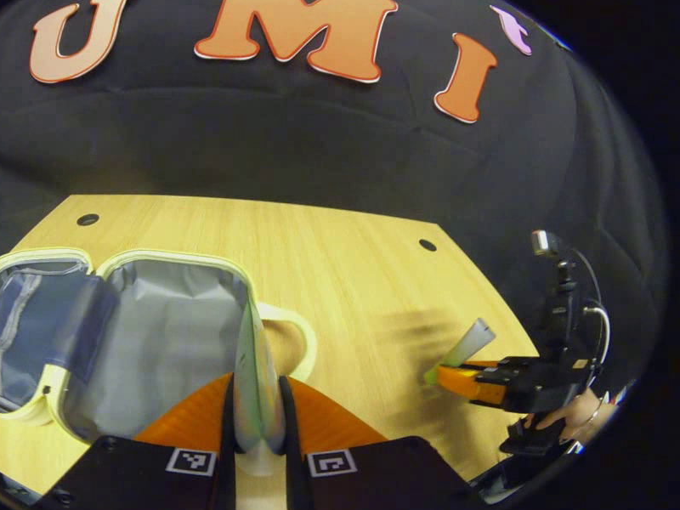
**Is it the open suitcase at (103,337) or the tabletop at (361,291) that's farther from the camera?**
That's the tabletop.

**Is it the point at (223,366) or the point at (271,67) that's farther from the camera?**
That's the point at (271,67).

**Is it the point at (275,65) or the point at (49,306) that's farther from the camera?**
That's the point at (275,65).

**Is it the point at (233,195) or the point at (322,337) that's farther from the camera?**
That's the point at (233,195).

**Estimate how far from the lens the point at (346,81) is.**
Maybe 475 millimeters.

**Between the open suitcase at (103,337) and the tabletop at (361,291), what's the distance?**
Looks like 423 millimeters.

